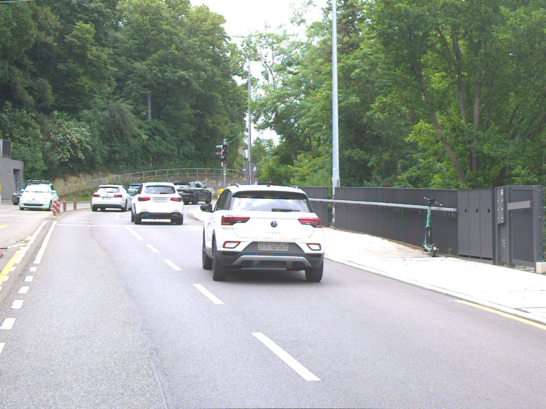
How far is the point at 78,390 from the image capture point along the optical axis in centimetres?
882

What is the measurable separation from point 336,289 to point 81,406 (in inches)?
395

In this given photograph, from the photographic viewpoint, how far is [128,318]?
13351mm

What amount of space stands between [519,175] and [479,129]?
1755mm

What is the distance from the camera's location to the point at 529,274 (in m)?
20.4

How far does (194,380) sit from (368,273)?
41.0ft

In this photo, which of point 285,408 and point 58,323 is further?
point 58,323

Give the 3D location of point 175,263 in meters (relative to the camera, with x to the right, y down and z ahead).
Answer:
(-1.89, 1.15, 22.65)

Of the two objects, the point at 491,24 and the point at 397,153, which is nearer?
the point at 491,24

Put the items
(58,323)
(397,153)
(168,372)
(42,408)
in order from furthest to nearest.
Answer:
(397,153)
(58,323)
(168,372)
(42,408)

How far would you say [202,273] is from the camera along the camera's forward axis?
2011cm

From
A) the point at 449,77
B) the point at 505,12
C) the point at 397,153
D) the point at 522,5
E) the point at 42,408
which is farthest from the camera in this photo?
the point at 397,153

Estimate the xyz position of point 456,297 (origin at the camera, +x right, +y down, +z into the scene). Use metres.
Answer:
(2.66, 1.34, 16.96)

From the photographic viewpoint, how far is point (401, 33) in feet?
83.9

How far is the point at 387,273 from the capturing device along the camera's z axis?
20970 mm

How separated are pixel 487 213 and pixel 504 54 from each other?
3.68m

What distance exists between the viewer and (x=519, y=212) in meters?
21.8

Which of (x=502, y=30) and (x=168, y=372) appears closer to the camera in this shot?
(x=168, y=372)

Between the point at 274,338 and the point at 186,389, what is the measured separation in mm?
3238

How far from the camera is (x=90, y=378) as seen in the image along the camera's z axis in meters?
9.11

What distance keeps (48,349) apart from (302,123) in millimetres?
54392

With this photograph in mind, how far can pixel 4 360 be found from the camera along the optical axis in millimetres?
9995

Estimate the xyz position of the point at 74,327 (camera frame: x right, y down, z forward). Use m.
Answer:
(-2.09, 1.30, 12.39)
